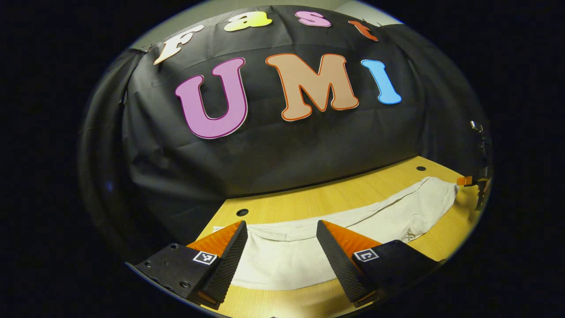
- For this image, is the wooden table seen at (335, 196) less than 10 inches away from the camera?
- no
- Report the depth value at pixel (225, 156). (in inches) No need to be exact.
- roughly 20 inches
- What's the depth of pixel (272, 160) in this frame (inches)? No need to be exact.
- roughly 21 inches
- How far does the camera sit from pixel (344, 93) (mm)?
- roughly 422 millimetres
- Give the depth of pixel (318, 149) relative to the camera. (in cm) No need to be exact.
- roughly 51 centimetres
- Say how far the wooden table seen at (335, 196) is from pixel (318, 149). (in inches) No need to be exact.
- roughly 8 inches
